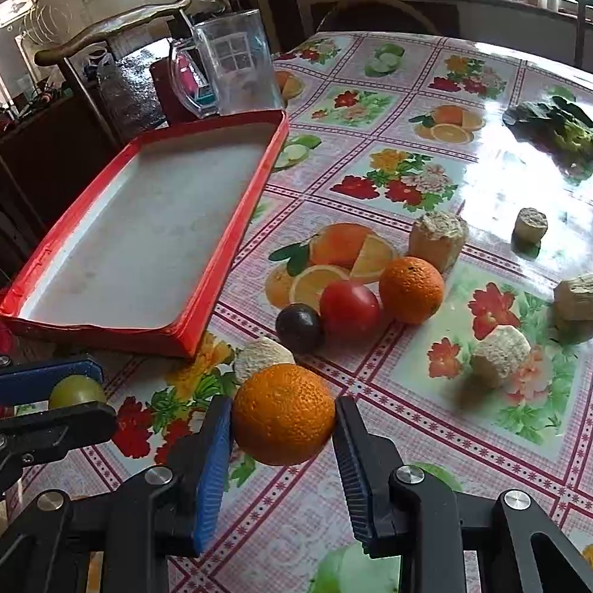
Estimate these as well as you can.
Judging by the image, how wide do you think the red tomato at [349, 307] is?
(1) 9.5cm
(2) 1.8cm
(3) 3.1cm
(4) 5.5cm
3
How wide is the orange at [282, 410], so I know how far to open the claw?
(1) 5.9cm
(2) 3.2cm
2
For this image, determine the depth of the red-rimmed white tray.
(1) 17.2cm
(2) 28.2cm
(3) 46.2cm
2
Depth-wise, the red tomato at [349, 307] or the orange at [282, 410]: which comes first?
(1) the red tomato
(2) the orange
2
